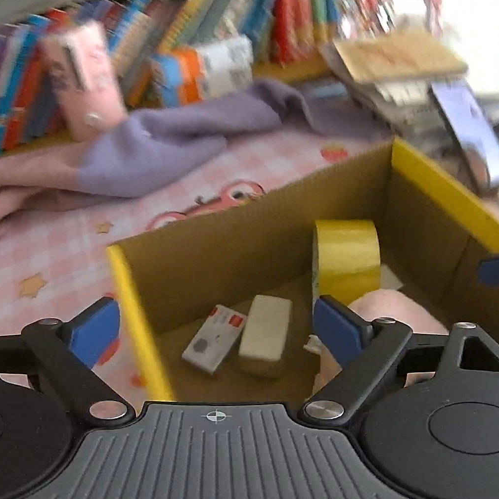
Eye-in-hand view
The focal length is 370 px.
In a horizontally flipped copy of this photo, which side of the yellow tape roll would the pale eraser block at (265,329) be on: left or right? Right
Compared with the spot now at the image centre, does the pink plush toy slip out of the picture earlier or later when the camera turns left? Earlier
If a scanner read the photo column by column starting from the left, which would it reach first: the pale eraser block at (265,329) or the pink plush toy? The pale eraser block
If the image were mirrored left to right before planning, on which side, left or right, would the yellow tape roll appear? Left
